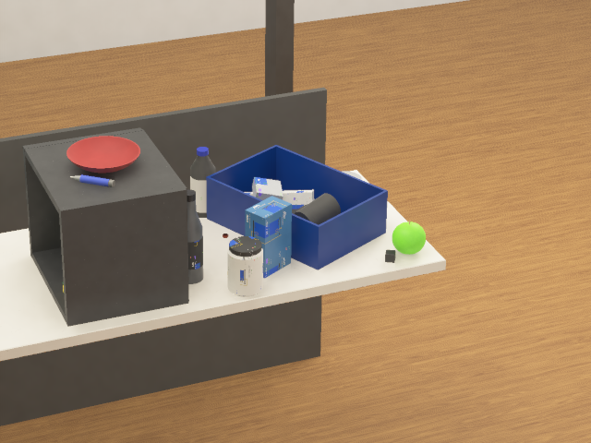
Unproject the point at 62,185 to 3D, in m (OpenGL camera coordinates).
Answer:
(-0.527, 0.080, -3.766)

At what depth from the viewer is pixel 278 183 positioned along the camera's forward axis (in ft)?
13.911

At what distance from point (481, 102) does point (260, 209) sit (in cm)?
292.4

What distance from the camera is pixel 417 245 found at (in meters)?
4.078

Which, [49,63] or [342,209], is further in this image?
[49,63]

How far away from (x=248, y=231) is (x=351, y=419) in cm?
101.0

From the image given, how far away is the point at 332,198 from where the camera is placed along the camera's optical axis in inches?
163.28

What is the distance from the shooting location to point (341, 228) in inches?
159.75

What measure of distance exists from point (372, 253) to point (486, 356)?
1.092 metres

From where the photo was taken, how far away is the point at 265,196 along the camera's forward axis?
164.28 inches

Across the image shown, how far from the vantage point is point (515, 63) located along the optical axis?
7095 millimetres

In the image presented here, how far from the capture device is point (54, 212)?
4037 millimetres

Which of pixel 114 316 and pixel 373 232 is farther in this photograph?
pixel 373 232

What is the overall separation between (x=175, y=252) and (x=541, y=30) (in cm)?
396.0

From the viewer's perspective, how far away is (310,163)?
4303 mm

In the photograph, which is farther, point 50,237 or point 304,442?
point 304,442

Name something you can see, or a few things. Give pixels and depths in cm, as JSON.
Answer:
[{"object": "bottle", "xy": [199, 179], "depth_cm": 421.7}, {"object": "marker", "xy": [94, 180], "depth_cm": 376.3}]

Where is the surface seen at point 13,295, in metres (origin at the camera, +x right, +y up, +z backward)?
(-0.663, -0.175, -3.919)
